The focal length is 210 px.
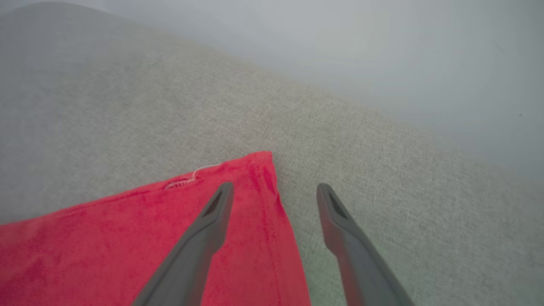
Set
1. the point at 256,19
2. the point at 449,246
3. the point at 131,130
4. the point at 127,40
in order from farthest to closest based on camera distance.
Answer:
the point at 256,19, the point at 127,40, the point at 131,130, the point at 449,246

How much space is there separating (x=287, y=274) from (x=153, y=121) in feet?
0.55

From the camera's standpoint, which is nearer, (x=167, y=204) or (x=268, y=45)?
(x=167, y=204)

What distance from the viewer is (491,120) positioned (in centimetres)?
27.6

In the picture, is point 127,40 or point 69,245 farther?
point 127,40

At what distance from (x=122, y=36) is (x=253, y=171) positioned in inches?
9.93

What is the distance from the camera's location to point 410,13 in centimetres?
22.2

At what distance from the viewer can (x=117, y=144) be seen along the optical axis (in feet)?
0.57

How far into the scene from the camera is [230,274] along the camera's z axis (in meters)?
0.13

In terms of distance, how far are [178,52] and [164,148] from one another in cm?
13.7

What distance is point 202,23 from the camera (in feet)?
1.16

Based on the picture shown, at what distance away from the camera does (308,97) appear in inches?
8.80

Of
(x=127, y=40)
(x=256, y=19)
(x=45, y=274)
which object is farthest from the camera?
(x=256, y=19)

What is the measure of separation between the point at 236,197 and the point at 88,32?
29.8 centimetres

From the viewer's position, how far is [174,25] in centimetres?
38.4

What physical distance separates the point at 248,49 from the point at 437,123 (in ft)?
1.06

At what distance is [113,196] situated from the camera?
15.4cm

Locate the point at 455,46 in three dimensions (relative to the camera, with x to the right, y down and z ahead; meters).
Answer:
(0.207, -0.118, 0.227)

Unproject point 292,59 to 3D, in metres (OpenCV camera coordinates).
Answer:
(0.035, -0.148, 0.339)

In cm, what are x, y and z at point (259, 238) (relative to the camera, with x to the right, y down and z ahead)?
(-0.8, 5.9, 14.4)

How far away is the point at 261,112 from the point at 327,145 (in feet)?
0.23

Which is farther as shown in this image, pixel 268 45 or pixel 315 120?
pixel 268 45

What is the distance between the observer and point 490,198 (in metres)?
0.18
